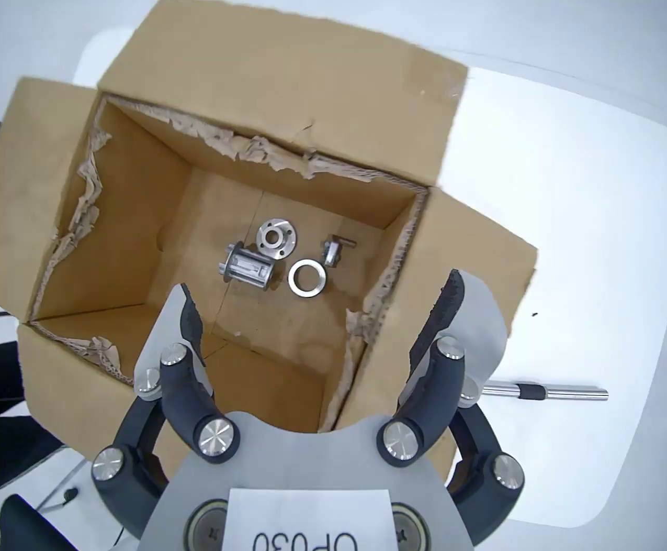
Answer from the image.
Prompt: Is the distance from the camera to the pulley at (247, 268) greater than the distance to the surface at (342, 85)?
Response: yes

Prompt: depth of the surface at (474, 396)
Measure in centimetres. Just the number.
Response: 8

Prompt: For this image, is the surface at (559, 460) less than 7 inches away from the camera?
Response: no

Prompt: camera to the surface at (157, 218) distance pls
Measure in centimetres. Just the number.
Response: 31

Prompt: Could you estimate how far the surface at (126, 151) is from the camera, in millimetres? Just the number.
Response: 231

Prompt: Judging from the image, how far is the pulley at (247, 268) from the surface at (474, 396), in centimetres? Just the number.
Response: 28

